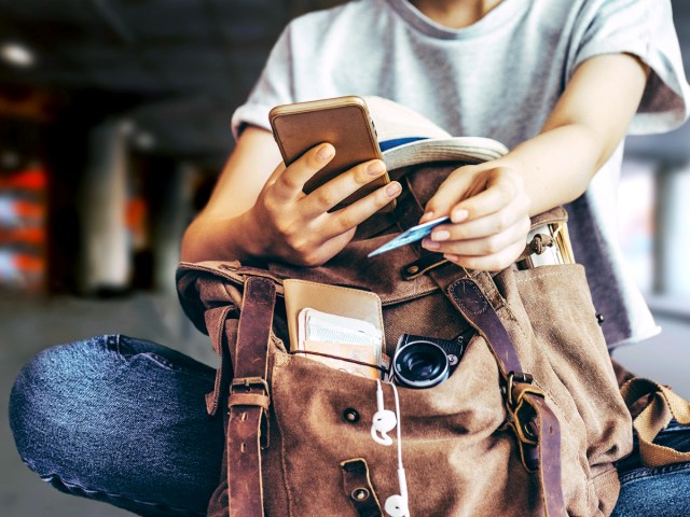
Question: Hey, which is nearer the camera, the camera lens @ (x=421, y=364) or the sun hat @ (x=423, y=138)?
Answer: The camera lens.

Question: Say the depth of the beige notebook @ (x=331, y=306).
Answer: 100 centimeters.

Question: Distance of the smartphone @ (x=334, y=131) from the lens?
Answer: 94 centimeters.

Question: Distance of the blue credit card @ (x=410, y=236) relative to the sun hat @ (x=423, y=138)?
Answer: 23 centimeters.

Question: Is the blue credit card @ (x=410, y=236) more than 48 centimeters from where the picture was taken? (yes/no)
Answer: Yes.

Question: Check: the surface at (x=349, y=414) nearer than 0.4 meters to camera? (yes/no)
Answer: No.

